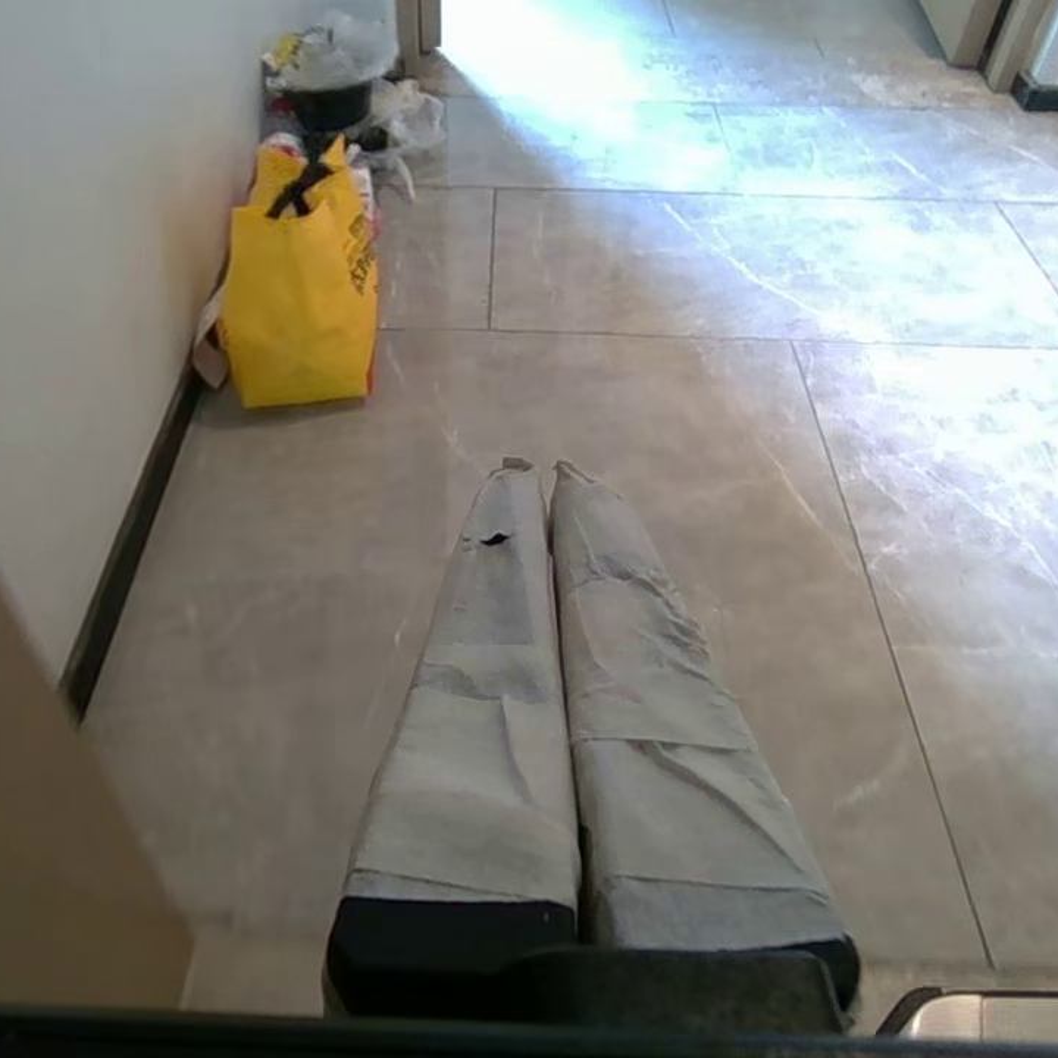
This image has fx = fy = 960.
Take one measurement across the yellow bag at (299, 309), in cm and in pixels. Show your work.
Real size ≈ 30.1 cm
Endpoints: (284, 154), (309, 401)
Apparent size = √((309 − 284)² + (401 − 154)²) = 248 px
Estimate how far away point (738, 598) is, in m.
0.99
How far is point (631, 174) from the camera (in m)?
1.63
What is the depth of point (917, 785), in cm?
84.0
